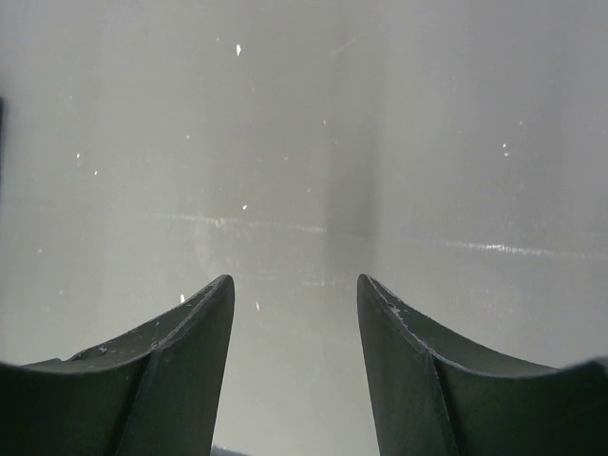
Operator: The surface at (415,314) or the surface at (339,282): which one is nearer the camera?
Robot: the surface at (415,314)
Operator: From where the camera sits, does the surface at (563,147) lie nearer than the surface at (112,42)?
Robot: yes
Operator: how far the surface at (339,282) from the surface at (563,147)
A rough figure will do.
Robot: 0.15 metres
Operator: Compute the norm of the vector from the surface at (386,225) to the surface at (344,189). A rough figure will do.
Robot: 0.04 metres
